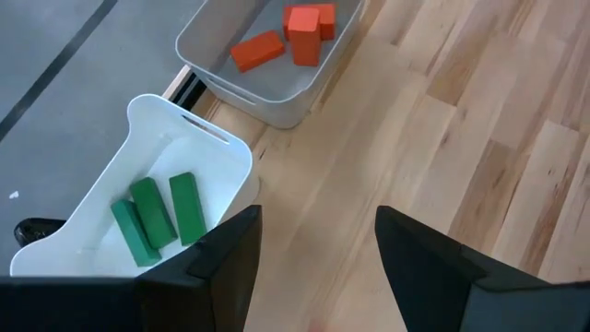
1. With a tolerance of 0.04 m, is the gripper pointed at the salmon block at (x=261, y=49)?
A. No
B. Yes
A
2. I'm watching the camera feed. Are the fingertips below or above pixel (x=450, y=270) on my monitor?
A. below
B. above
B
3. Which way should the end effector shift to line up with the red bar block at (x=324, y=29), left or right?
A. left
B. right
B
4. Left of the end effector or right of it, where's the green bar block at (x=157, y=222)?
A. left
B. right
A
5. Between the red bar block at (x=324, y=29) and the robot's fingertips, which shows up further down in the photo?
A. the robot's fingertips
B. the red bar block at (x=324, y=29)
A
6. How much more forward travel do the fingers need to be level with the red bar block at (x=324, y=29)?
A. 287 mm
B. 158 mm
A
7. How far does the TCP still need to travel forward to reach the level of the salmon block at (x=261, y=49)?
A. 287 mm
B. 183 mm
A
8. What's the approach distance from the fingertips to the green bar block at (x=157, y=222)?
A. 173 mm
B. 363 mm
A
